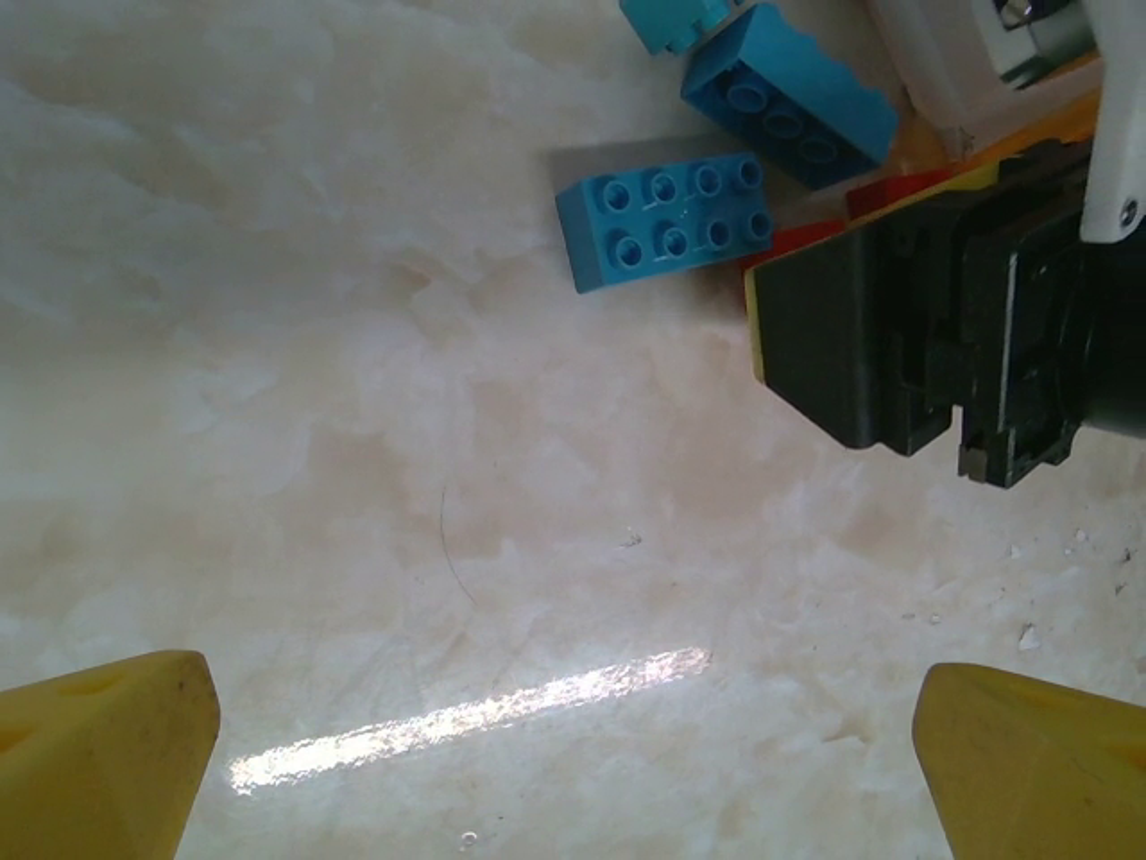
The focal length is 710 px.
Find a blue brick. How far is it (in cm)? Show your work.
Position in the image: (761, 79)
Edges: (712, 41), (883, 162)
Size in the image = √((883 - 712)² + (162 - 41)²) = 209 px
Actual size ≈ 6.8 cm
Depth = focal length · actual size / size in the image = 710 · 6.8 / 209 = 23.1 cm
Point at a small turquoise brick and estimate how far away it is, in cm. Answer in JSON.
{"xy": [667, 31], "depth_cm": 21.7}
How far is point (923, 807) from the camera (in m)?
0.300
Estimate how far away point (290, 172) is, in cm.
18.8
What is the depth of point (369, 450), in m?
0.200
